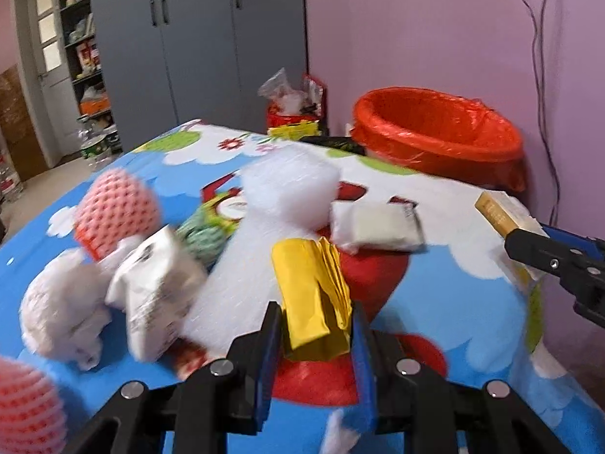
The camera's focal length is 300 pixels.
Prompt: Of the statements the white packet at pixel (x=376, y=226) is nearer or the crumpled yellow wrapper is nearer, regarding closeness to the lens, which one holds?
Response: the crumpled yellow wrapper is nearer

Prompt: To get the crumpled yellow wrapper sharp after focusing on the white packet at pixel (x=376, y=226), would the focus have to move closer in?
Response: yes

